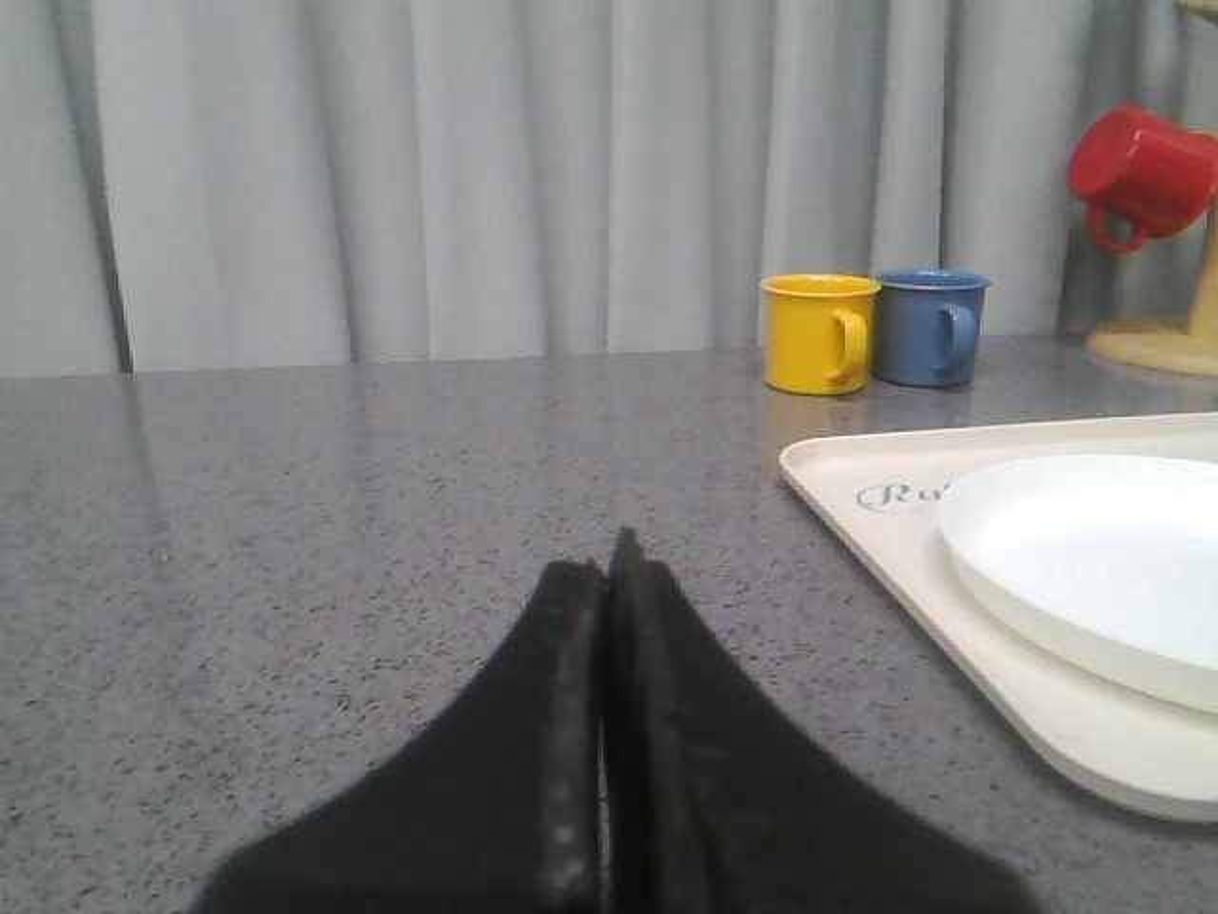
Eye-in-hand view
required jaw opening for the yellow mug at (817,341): 67 mm
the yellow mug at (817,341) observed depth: 584 mm
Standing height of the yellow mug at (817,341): 67 mm
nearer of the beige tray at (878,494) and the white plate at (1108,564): The white plate
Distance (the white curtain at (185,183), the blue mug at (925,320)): 497 mm
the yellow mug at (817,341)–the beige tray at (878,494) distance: 171 mm
